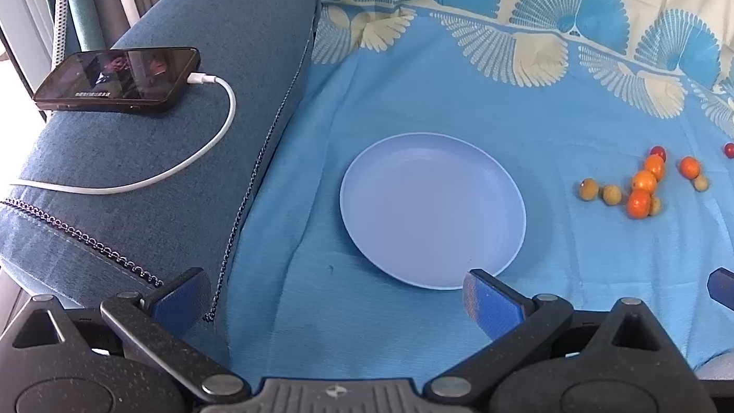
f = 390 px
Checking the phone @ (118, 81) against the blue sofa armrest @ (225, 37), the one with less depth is the phone.
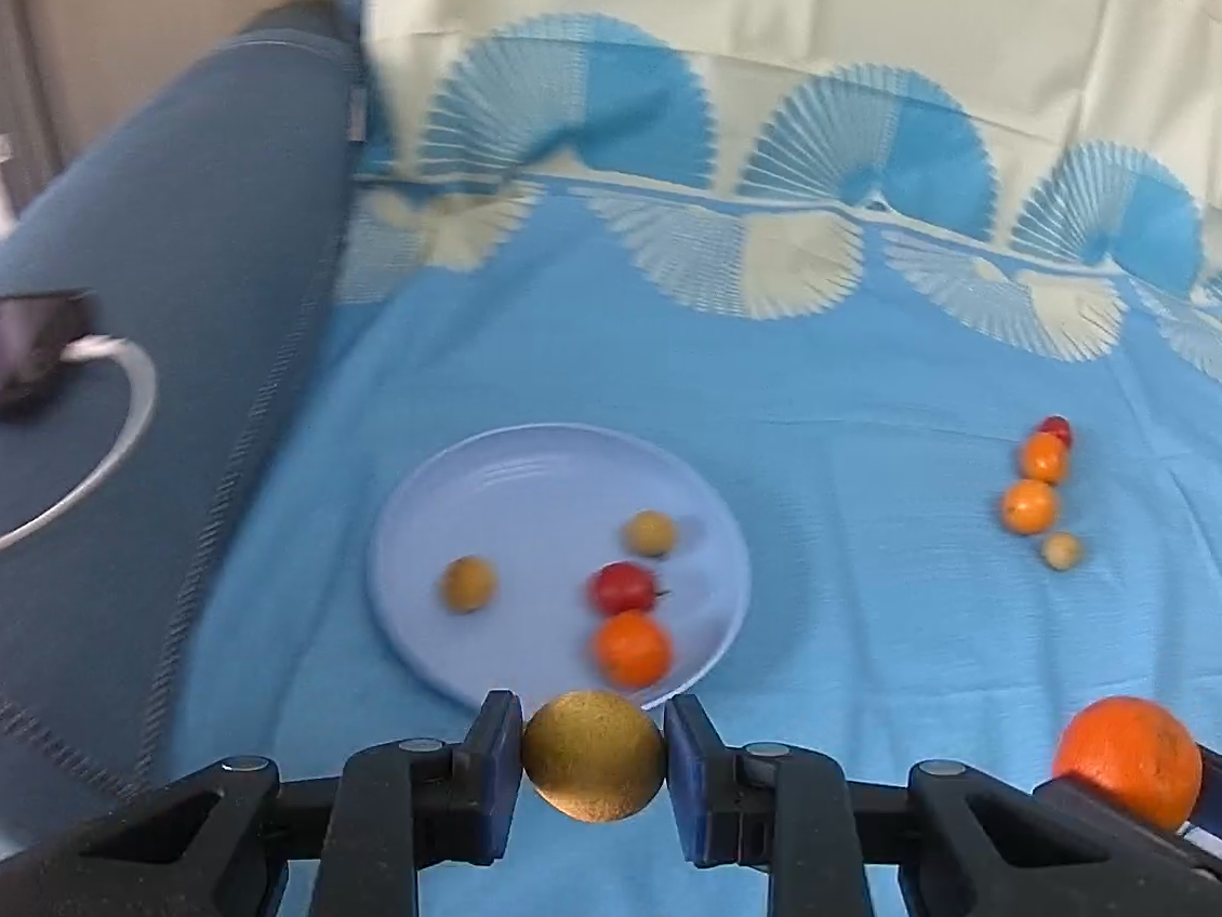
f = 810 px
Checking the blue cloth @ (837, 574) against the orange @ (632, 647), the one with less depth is the orange.
